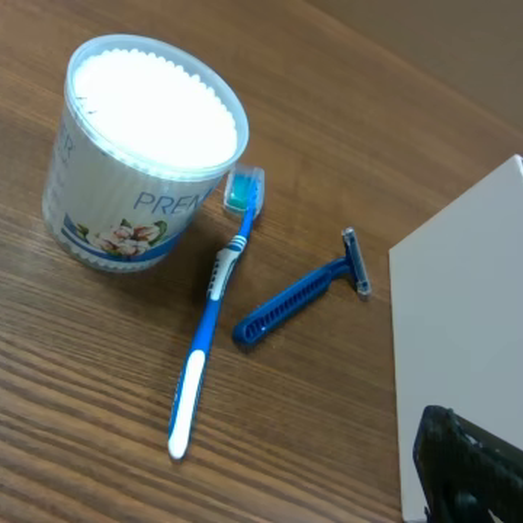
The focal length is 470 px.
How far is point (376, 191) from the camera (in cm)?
38.1
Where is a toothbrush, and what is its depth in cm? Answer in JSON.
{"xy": [244, 182], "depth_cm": 30.6}
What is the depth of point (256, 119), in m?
0.366
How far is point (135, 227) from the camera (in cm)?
20.9
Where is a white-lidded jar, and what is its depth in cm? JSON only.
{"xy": [128, 188], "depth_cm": 18.8}
